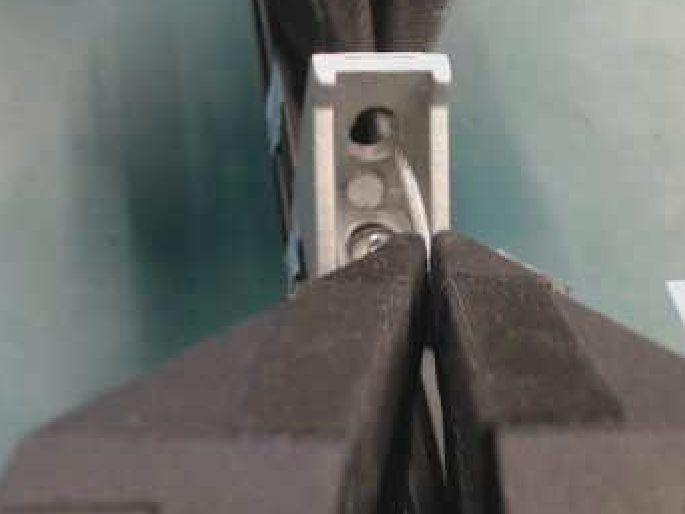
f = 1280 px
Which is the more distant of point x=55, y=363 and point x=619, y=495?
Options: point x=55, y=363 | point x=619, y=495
point x=55, y=363
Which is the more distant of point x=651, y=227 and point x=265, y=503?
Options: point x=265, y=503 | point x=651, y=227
point x=651, y=227
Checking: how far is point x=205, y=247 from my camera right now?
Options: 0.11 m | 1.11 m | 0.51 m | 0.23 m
0.23 m
